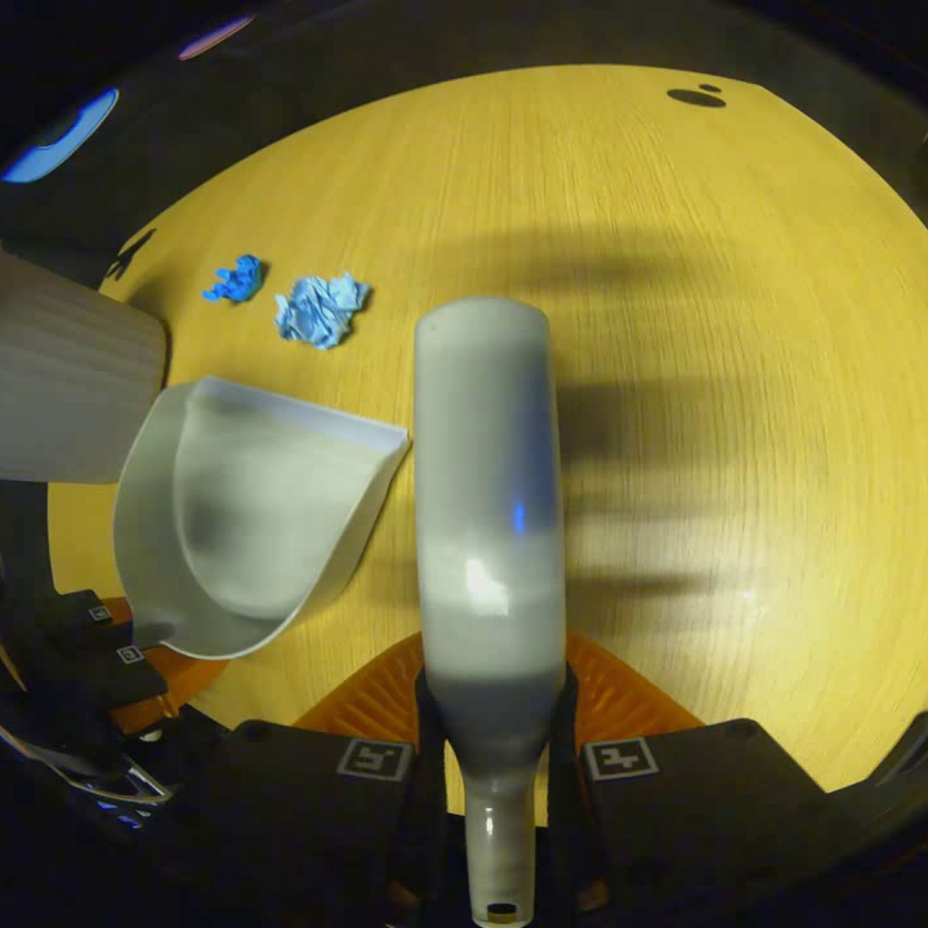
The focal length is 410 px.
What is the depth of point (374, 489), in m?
0.191
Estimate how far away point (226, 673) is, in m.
0.235
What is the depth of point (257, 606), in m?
0.218
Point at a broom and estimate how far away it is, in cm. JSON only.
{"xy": [490, 504], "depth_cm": 9.0}
